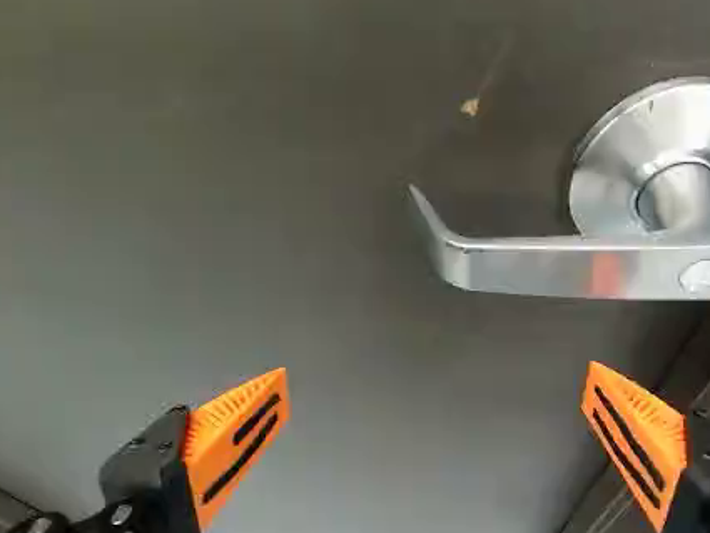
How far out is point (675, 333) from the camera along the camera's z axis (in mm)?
227

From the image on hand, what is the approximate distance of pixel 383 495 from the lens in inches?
19.27

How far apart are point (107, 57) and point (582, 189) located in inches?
8.78

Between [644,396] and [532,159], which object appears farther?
[532,159]

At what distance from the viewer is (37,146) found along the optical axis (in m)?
0.242

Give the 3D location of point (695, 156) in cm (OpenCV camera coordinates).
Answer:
(14.3, -4.7, 14.8)

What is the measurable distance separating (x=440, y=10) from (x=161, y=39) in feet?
0.390

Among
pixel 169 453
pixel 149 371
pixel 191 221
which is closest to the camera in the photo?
pixel 169 453

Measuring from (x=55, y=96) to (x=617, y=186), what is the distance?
269mm

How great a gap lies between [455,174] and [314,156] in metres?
0.070

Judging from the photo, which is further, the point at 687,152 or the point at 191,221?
the point at 191,221

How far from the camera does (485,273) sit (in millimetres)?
150

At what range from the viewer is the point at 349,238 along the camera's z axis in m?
0.235

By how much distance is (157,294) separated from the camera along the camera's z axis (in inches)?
11.97

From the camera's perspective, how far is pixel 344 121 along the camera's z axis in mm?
193

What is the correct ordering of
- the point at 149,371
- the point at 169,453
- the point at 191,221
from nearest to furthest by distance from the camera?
the point at 169,453
the point at 191,221
the point at 149,371

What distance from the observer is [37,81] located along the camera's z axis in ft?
0.712

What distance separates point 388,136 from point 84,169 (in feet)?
0.551

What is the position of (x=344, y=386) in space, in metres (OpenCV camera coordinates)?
(-0.007, 0.102, 0.339)

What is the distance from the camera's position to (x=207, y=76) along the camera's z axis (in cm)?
19.6

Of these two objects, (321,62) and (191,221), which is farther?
(191,221)

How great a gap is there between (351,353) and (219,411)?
164 millimetres

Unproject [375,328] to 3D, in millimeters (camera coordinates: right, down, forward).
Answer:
(15, 44, 282)
